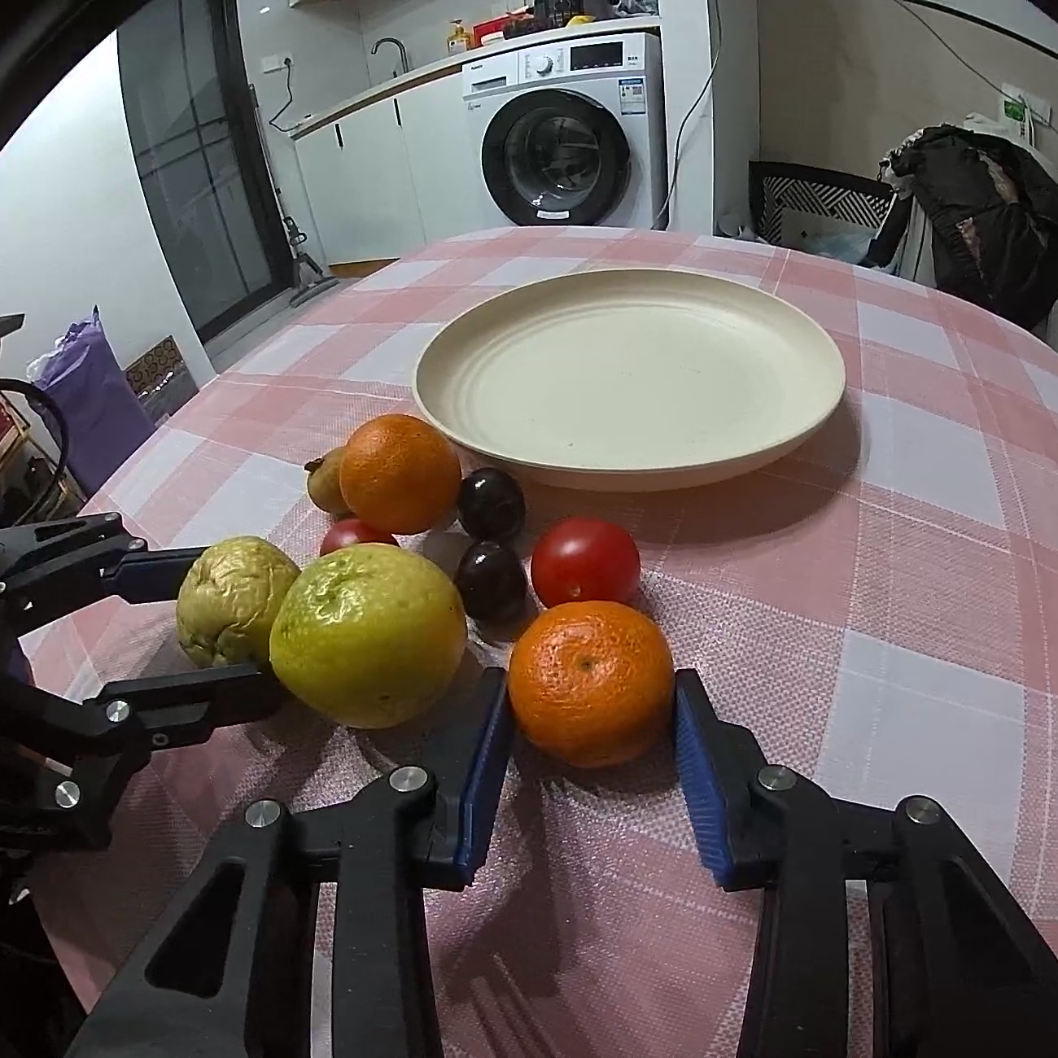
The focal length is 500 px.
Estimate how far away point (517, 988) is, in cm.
9.1
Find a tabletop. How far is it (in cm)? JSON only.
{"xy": [932, 570], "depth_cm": 16.0}
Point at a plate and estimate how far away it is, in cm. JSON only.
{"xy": [771, 455], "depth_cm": 16.9}
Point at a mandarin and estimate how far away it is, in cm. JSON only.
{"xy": [590, 682], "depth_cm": 11.1}
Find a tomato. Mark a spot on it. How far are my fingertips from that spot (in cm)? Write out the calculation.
Where the fingertips would meet: pixel (592, 699), depth ~ 12.9 cm
Tomato: pixel (583, 561), depth ~ 13.9 cm
Forward = object depth - fingertip depth = 13.9 - 12.9 = 1.0 cm
Right of the fingertips ~ -0.2 cm
Down from the fingertips ~ -3.7 cm
Straight-line distance = sqrt(forward**2 + right**2 + down**2) = sqrt(1.0**2 + (-0.2)**2 + (-3.7)**2) = 3.8 cm
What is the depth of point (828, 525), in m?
0.178
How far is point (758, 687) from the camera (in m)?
0.141
